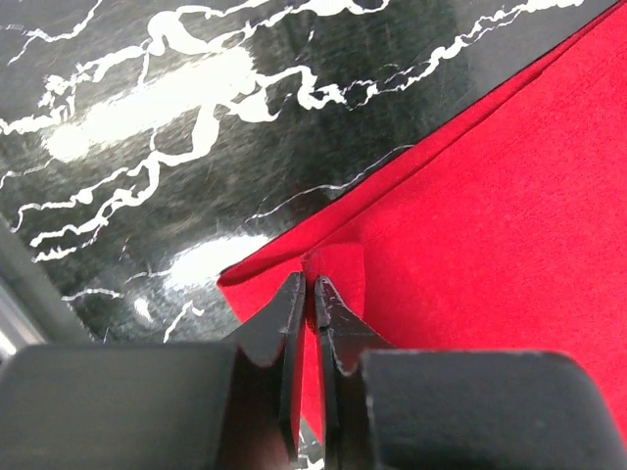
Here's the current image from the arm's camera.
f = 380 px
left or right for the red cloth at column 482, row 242 right
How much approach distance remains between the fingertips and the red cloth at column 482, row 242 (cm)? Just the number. 6.2
